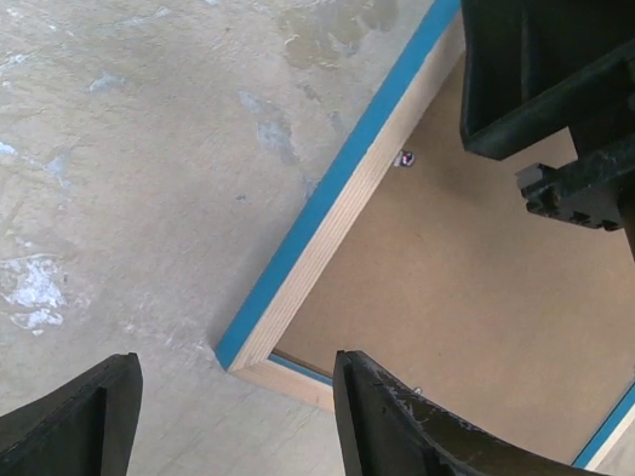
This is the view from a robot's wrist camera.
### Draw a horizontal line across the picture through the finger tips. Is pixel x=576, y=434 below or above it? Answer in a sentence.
In the picture, pixel x=576, y=434 is below the finger tips.

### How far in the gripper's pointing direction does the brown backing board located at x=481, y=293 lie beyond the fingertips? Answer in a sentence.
Depth-wise, along the approach, the brown backing board located at x=481, y=293 lies in front of the fingers by 0.118 metres.

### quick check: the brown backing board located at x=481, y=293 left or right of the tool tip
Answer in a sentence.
Relative to the gripper, the brown backing board located at x=481, y=293 is on the right.

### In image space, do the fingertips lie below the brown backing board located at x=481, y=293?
Yes.

